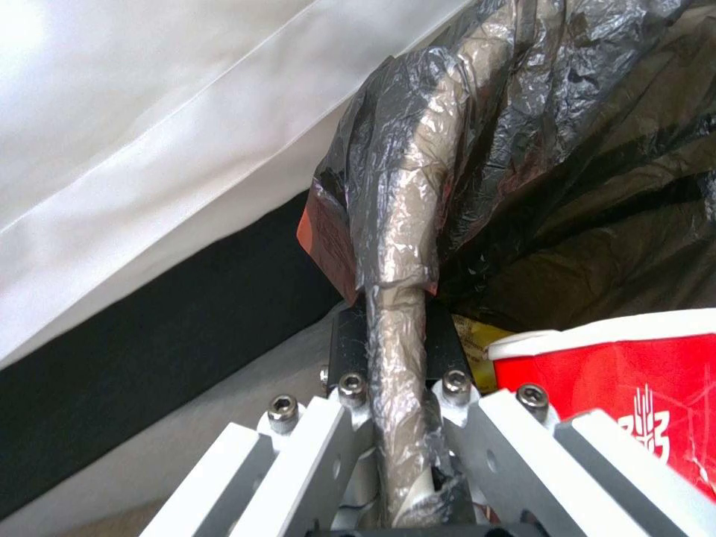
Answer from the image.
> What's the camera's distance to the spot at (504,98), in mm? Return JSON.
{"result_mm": 112}
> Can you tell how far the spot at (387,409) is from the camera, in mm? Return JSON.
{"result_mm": 89}
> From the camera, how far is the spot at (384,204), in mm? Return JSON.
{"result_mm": 101}
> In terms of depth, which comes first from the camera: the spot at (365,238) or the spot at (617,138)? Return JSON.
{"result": "spot at (365,238)"}
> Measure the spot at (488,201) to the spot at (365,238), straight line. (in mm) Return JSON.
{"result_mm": 49}
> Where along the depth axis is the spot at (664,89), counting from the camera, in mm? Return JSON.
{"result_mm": 122}
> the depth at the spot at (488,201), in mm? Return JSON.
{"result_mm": 126}
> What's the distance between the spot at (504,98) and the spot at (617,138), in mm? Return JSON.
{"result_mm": 52}
